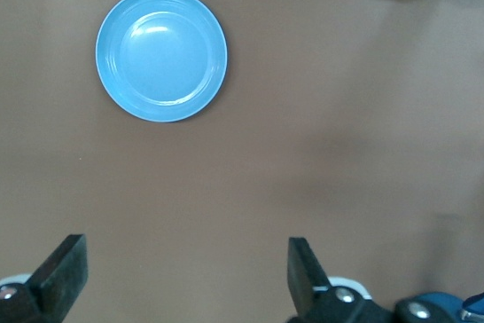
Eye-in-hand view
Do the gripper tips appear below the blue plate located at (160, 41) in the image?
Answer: Yes.
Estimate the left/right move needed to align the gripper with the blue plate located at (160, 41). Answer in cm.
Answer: Around 7 centimetres left.
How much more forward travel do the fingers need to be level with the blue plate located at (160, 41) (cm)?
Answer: It's 39 centimetres.
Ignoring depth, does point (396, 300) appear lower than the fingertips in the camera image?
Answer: Yes.
